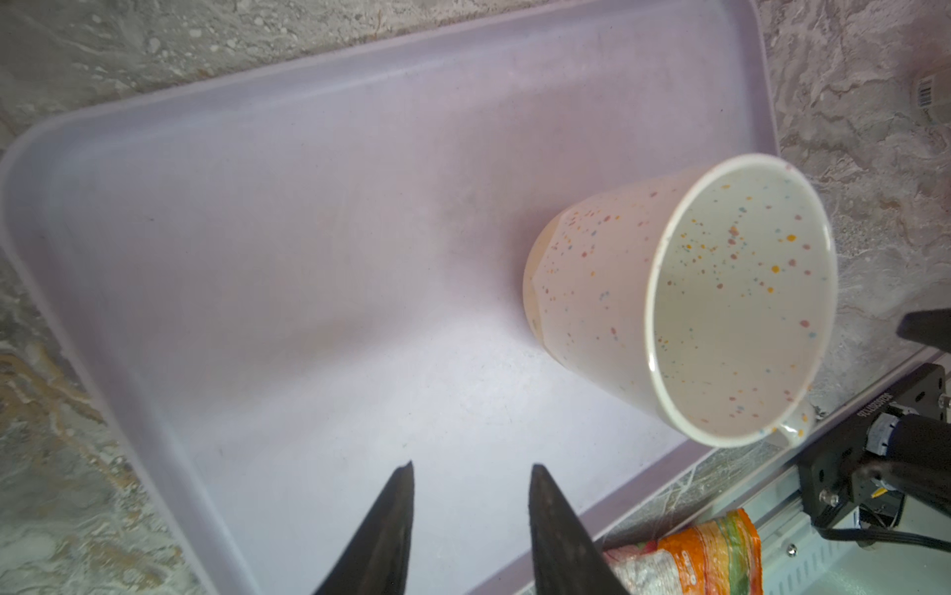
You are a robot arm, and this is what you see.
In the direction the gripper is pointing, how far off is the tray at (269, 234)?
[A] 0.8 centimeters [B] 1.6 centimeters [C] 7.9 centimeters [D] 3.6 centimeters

[C]

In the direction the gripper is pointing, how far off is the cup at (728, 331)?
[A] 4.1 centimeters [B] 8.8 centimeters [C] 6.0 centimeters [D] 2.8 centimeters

[C]

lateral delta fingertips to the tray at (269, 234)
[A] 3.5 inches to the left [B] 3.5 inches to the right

[A]

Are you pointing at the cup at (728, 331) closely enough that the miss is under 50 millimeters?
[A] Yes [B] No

[B]

